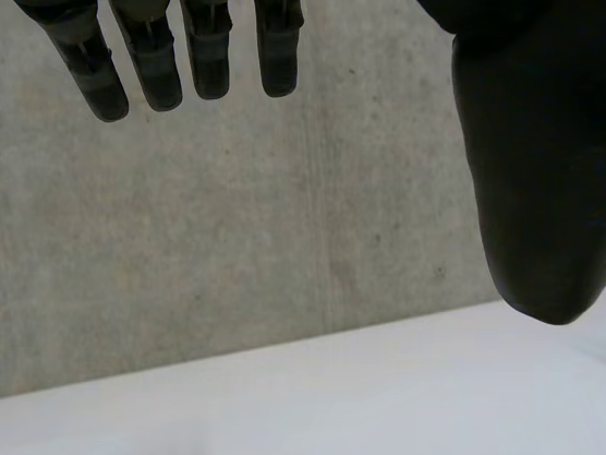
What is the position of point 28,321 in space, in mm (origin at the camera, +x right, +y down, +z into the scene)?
(-399, 137, 607)

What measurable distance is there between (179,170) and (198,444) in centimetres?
37.4

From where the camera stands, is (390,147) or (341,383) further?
(390,147)

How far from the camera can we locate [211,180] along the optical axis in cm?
65.1

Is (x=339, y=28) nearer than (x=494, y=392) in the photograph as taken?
No

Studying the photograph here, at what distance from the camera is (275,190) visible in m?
0.678

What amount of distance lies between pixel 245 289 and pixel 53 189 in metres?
0.317

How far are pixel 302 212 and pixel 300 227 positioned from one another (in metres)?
0.025

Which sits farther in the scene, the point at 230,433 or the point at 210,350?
the point at 210,350

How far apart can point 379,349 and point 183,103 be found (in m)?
0.473

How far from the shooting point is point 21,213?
1.928 ft

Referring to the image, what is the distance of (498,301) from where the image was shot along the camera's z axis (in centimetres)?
80.5

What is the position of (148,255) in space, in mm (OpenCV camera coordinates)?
(-233, 43, 640)

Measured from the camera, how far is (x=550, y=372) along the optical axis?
0.571m

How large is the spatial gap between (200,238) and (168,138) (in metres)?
0.157

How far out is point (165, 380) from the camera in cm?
61.3

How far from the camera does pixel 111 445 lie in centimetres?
47.0

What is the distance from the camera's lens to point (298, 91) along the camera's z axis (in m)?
0.669

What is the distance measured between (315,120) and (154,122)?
24.6 cm

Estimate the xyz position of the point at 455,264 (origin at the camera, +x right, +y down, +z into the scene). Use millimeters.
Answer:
(274, 67, 779)

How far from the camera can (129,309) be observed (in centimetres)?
64.1
